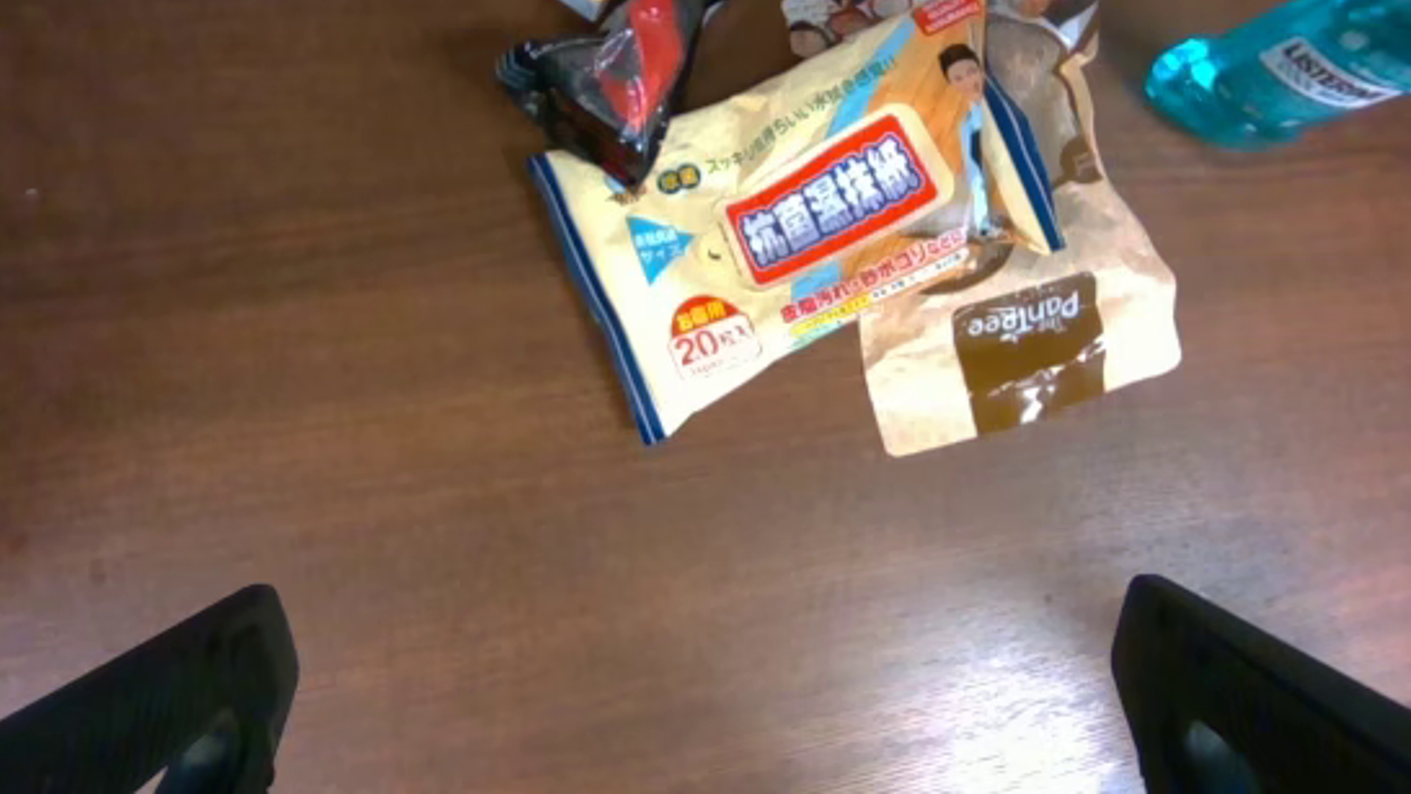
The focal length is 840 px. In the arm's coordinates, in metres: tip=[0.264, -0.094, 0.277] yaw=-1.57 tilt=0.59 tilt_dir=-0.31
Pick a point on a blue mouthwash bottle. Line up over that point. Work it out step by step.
Blue mouthwash bottle: pixel (1407, 9)
Where the gripper would land: (575, 467)
Offset right in the picture ≈ 0.311 m
Offset up in the picture ≈ 0.186 m
Picture right, in the arm's axes = (cos(yaw), sin(yaw)) = (cos(-1.57), sin(-1.57)) = (0.001, -1.000)
Picture up, in the arm's axes = (-sin(yaw), cos(yaw)) = (1.000, 0.001)
Move = offset right * picture right + offset up * picture up = 0.311 * (0.001, -1.000) + 0.186 * (1.000, 0.001) = (0.186, -0.311) m
Target = tip + move = (0.264, -0.094) + (0.186, -0.311) = (0.450, -0.405) m
Length of the move = sqrt(0.186^2 + (-0.311)^2) = 0.362 m
Already lined up (within 0.02 m)? 0.362 >= 0.02, so no
